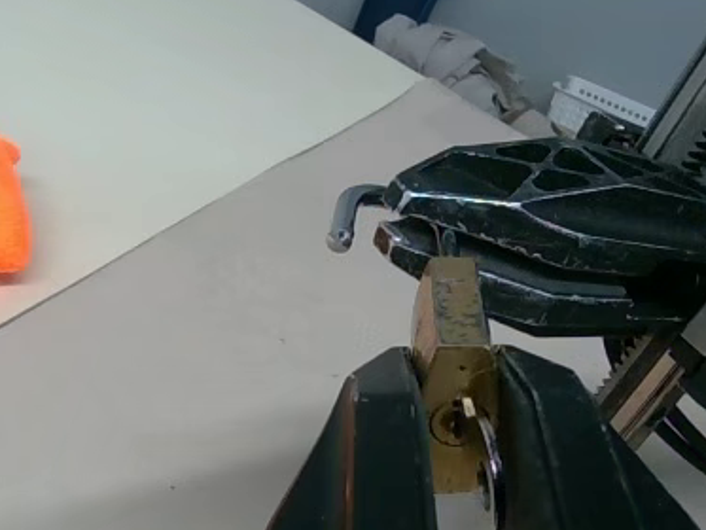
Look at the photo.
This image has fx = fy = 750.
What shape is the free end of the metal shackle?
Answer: Curved, like a hook
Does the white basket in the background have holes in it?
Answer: Yes, there are small holes along its side.
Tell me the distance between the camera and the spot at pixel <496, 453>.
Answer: About 0.085 metres.
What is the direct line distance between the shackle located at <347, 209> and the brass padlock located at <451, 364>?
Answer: About 0.058 metres.
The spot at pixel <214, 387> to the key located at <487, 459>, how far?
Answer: About 0.209 metres.
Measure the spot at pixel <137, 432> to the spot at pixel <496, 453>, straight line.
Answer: About 0.191 metres.
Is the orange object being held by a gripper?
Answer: No, the orange object is lying on the table at the left edge.
